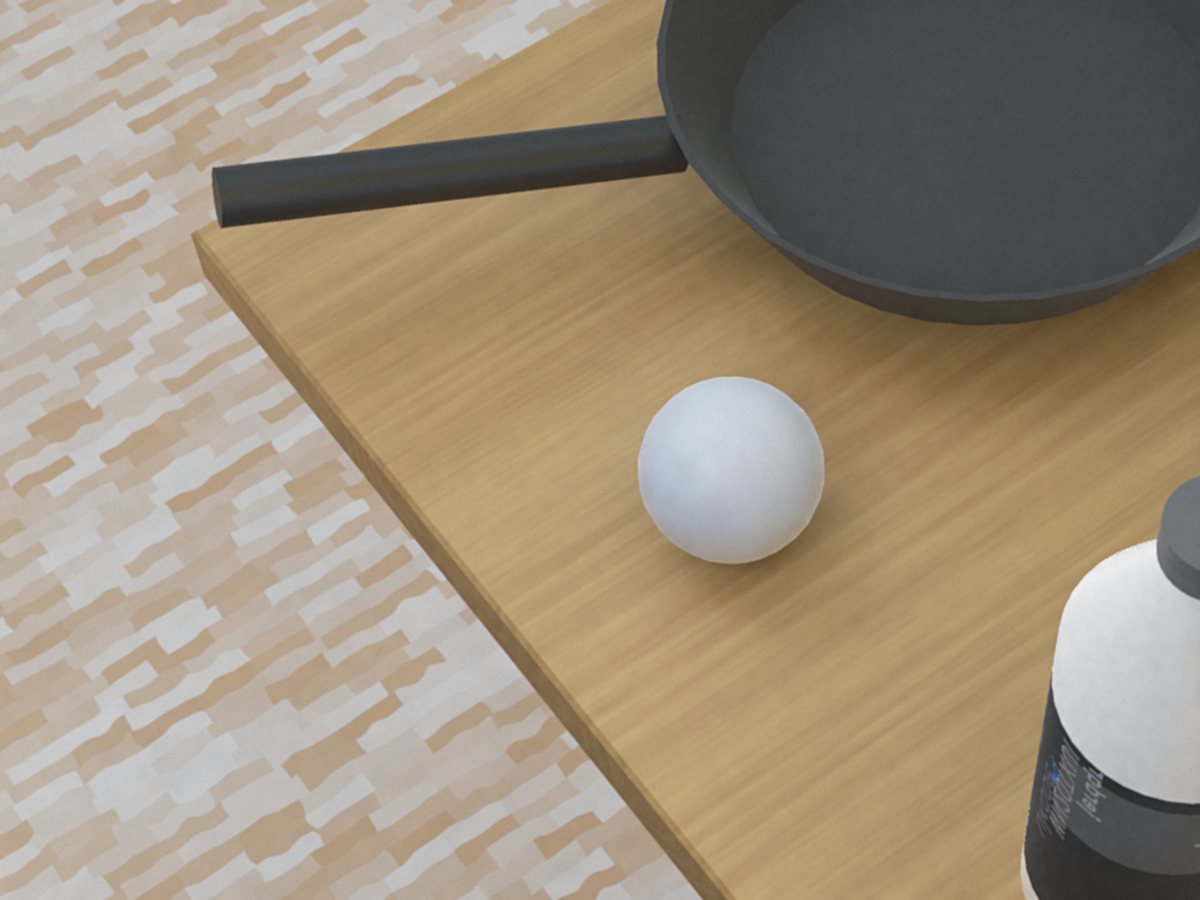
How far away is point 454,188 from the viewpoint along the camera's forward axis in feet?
2.875

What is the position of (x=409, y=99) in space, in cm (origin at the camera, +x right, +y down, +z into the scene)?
(-15.5, -28.6, 199.5)

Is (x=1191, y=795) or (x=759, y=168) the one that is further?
(x=759, y=168)

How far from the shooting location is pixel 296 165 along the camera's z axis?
0.862 meters

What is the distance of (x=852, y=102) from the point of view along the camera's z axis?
95.0cm

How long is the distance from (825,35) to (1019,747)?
32.0 cm

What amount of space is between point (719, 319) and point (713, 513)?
0.408ft

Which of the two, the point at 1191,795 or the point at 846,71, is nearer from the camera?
the point at 1191,795

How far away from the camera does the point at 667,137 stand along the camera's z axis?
0.893 meters

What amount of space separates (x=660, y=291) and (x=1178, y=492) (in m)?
0.335

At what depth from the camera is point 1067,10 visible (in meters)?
0.969

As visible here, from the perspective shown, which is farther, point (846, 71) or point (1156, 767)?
point (846, 71)

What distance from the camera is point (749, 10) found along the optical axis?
3.169ft

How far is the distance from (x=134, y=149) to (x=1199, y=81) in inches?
47.68

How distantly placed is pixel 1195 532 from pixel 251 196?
0.388m

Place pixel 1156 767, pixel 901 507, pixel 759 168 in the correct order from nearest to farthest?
pixel 1156 767
pixel 901 507
pixel 759 168

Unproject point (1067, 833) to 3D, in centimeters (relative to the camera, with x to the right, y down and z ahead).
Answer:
(13.3, 10.9, 69.4)

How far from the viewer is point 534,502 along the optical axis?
0.859 meters

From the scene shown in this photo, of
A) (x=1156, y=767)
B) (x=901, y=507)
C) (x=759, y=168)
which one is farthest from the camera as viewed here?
(x=759, y=168)

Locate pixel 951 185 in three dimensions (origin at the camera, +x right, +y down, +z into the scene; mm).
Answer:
(133, -100, 922)

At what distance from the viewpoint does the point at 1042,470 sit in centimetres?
85.2

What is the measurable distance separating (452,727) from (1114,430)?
0.873 meters

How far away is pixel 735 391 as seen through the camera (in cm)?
80.5
